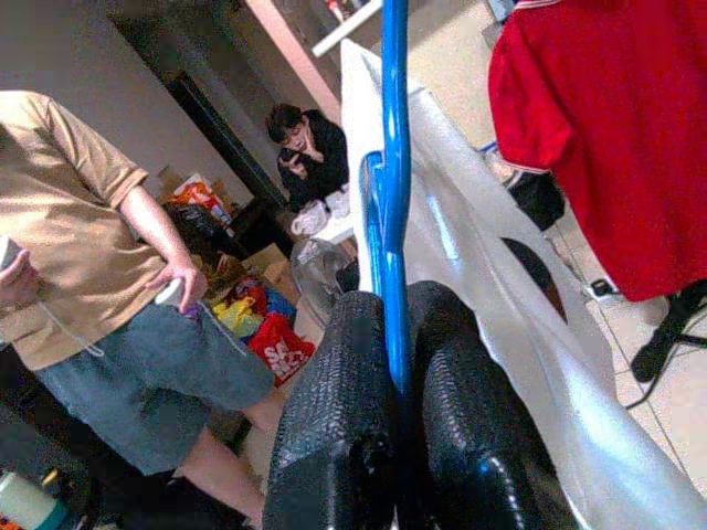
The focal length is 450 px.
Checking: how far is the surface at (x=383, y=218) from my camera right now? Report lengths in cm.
8.0 centimeters

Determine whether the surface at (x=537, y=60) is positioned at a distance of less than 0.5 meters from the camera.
nope

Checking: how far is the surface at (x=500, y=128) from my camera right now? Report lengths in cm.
80.1 centimeters

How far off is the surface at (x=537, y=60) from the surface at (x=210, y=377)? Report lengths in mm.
937 millimeters

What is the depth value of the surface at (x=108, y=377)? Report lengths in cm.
95.5 centimeters

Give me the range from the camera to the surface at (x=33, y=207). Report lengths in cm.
88.0 centimeters

